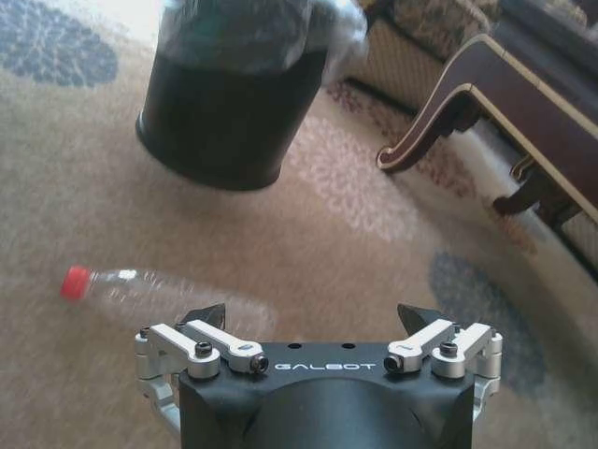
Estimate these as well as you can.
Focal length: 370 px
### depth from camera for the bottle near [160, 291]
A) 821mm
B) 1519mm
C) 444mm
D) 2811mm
C

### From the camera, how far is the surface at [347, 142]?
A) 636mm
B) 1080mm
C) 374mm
B

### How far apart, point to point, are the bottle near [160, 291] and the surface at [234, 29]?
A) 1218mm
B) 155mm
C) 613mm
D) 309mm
D

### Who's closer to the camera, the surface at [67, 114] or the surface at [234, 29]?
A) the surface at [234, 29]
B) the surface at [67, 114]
A

